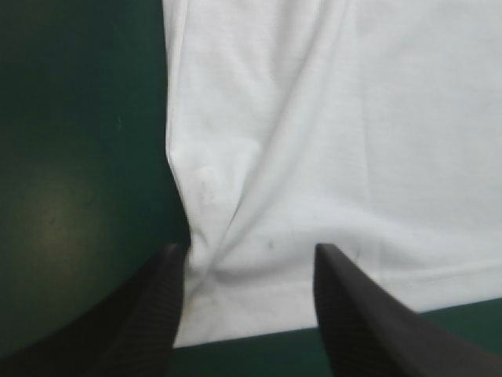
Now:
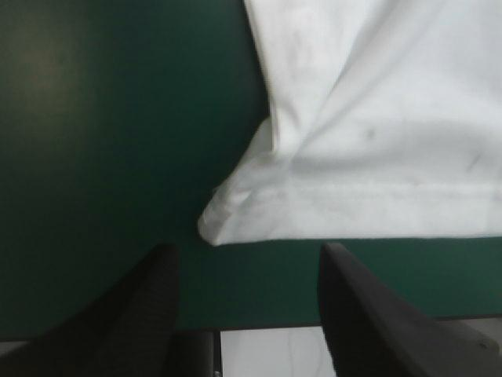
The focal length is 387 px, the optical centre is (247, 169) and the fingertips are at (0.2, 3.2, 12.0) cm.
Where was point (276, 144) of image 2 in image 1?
[191, 259]
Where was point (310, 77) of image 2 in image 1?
[212, 210]
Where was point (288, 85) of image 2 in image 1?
[198, 217]
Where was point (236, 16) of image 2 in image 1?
[164, 179]
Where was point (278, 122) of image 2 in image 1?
[194, 244]
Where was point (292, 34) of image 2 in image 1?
[200, 184]
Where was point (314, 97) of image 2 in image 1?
[217, 223]
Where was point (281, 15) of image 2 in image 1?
[193, 172]
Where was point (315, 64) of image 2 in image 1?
[216, 201]
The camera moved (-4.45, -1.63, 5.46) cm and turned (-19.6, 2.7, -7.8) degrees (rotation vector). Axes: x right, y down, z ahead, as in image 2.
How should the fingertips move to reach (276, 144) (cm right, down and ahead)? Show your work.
In image 1: (191, 259)
Lens distortion: small
Without the rotation = (191, 259) rotated by (19.6, -2.7, 7.8) degrees = (171, 116)
Disparity in x = 171 − 276 = -105 px
Pixels from centre = 171 − 247 = -76 px
Depth = (focal length × move right − pixels from centre × move ahead) ÷ disparity = (387 × (-4.45) − (-76) × 5.46) ÷ (-105) = (-1722.15 − (-414.96)) ÷ (-105) = -1307.19 ÷ (-105) = 12.4 cm
Right of the camera = (x − centre x) × depth ÷ focal length = (276 − 247) × 12.4 ÷ 387 = 0.9 cm
Down from the camera = (y − centre y) × depth ÷ focal length = (144 − 169) × 12.4 ÷ 387 = -0.8 cm
Offset = (right, down, depth) − fingertips = (0.9, -0.8, 12.4) − (0.2, 3.2, 12.0) = (0.7, -4.0, 0.4) cm
Between the fingers? no
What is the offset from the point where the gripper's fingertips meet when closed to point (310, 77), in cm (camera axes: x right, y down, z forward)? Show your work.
In image 1: (212, 210)
Lens distortion: small
Without the rotation = (212, 210) rotated by (19.6, -2.7, 7.8) degrees = (196, 69)
Disparity in x = 196 − 310 = -114 px
Pixels from centre = 196 − 247 = -51 px
Depth = (focal length × move right − pixels from centre × move ahead) ÷ disparity = (387 × (-4.45) − (-51) × 5.46) ÷ (-114) = (-1722.15 − (-278.46)) ÷ (-114) = -1443.69 ÷ (-114) = 12.7 cm
Right of the camera = (x − centre x) × depth ÷ focal length = (310 − 247) × 12.7 ÷ 387 = 2.1 cm
Down from the camera = (y − centre y) × depth ÷ focal length = (77 − 169) × 12.7 ÷ 387 = -3.0 cm
Offset = (right, down, depth) − fingertips = (2.1, -3.0, 12.7) − (0.2, 3.2, 12.0) = (1.9, -6.2, 0.7) cm
Between the fingers? no
